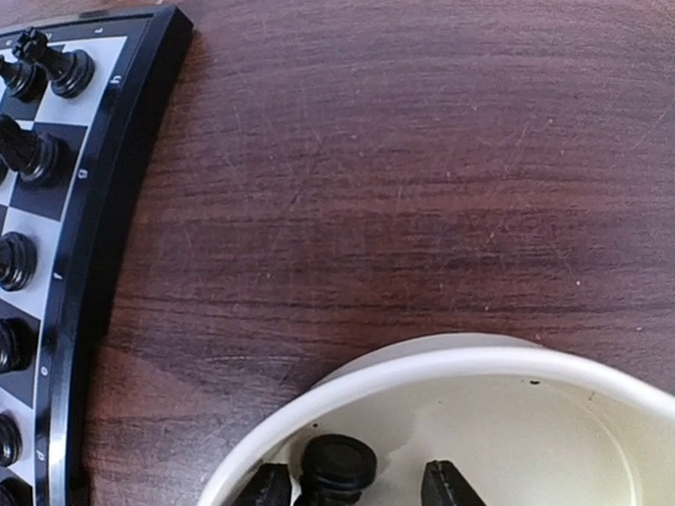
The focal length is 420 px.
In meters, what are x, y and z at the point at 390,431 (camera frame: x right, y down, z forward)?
(0.013, 0.044, 0.097)

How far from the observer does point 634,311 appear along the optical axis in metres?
0.10

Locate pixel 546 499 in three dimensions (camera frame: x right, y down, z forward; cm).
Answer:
(5.6, 6.6, 9.0)

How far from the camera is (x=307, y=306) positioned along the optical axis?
4.43 inches

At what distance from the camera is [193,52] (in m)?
0.13

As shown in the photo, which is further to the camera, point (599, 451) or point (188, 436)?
point (188, 436)

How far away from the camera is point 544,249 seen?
10.3 centimetres

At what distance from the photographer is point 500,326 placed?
10.4 centimetres

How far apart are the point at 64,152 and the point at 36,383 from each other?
7.6cm

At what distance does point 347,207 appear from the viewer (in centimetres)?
11.4

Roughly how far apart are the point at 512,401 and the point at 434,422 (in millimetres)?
20

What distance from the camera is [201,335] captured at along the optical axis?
0.12 metres

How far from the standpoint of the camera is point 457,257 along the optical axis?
10.7cm

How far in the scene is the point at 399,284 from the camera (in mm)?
109

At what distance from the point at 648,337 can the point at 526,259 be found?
4.6cm

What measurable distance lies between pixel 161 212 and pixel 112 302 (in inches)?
1.34

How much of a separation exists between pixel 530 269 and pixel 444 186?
0.03 m

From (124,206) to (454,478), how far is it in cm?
11.9

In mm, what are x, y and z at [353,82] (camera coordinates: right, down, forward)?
(5, -51, 117)

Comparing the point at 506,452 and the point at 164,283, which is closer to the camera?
the point at 506,452

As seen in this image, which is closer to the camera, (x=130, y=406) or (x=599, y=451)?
(x=599, y=451)
